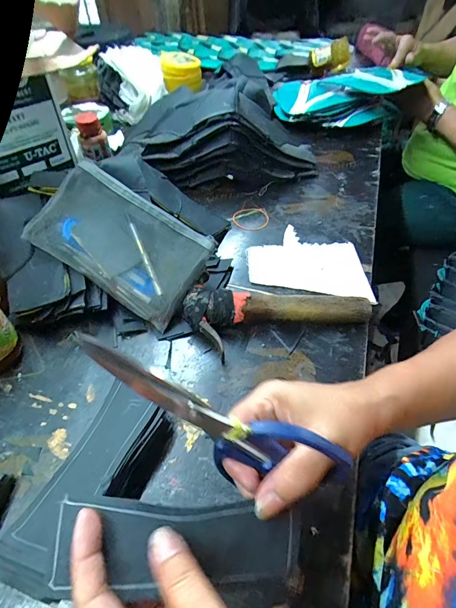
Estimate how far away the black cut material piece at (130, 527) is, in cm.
21.5
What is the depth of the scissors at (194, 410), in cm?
22.1
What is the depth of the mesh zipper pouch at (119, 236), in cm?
42.8
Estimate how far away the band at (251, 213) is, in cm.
57.8
